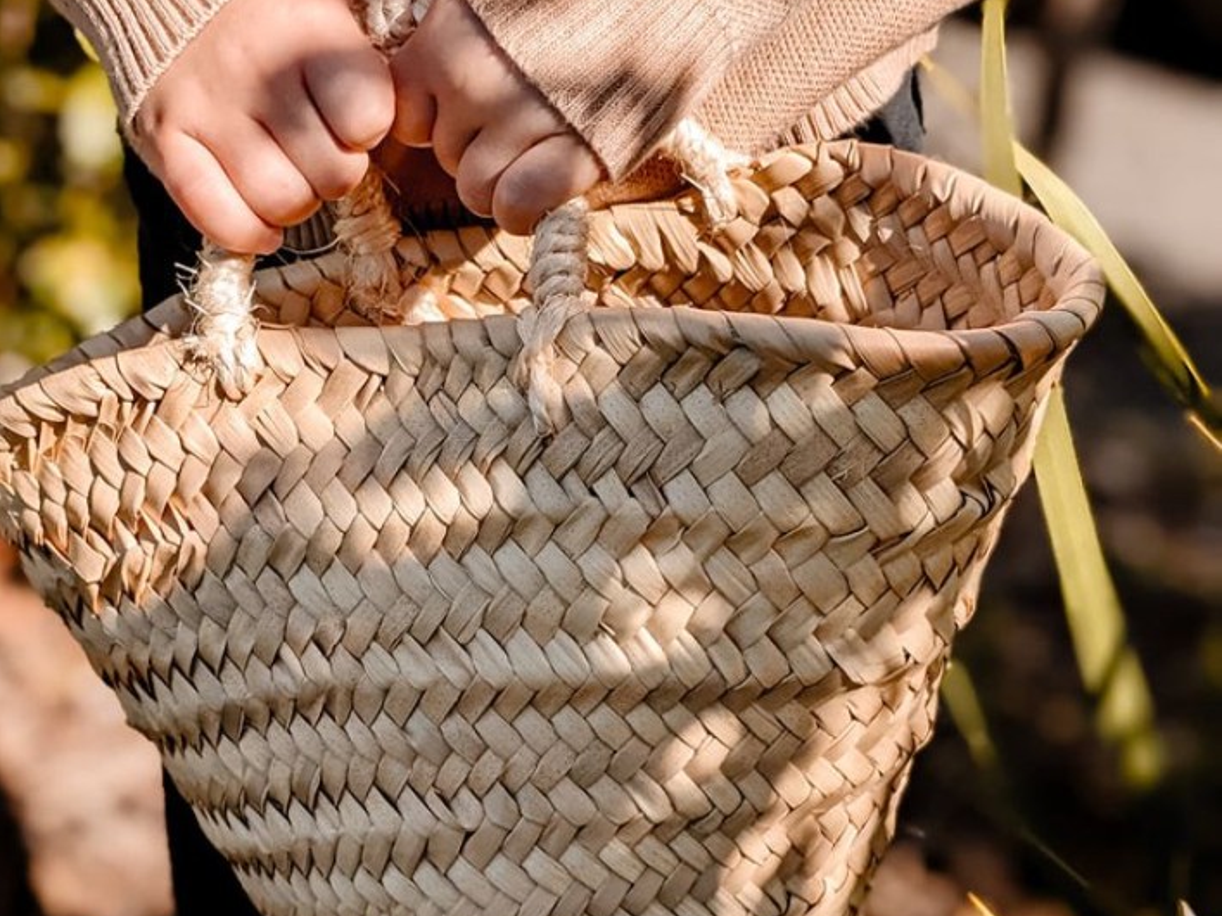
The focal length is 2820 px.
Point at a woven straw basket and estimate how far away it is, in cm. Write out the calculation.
Location: (555, 593)
Edge pixels: (175, 766), (1100, 299)
Apparent span = √((1100 - 175)² + (766 - 299)²) = 1036 px
Actual span ≈ 23.7 cm
Depth = focal length · actual span / apparent span = 2820 · 23.7 / 1036 = 64.5 cm
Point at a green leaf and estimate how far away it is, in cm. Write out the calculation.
Location: (1070, 495)
Edge pixels: (987, 4), (1132, 785)
Apparent span = √((1132 - 987)² + (785 - 4)²) = 794 px
Actual span ≈ 20.5 cm
Depth = focal length · actual span / apparent span = 2820 · 20.5 / 794 = 72.8 cm
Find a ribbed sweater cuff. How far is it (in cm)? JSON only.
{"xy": [595, 12], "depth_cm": 63.2}
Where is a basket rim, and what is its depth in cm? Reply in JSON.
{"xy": [628, 322], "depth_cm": 60.2}
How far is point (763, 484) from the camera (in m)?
0.61
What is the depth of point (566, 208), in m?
0.63
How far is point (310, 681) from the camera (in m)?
0.65
